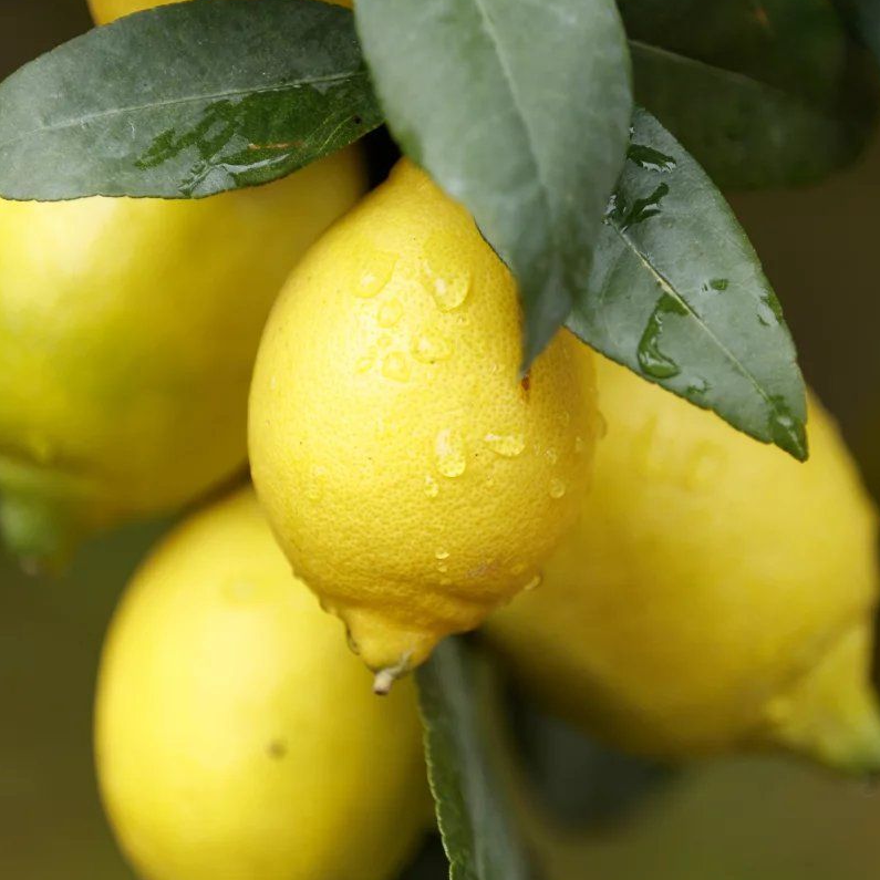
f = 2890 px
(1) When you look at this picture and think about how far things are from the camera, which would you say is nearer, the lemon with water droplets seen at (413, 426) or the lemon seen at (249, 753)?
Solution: the lemon with water droplets
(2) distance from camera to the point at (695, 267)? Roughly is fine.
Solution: 433 mm
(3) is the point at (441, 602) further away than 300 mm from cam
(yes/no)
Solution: yes
